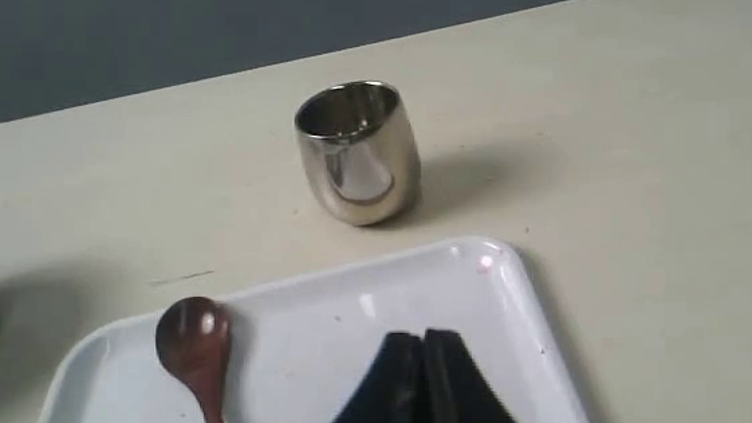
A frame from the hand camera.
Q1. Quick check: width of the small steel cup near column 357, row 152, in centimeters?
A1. 7.0

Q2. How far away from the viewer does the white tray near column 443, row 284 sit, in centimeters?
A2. 37.0

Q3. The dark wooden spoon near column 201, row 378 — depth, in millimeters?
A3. 340

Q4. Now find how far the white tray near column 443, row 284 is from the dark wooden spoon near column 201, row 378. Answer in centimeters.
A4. 13.5

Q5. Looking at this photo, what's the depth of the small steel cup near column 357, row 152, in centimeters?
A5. 38.1

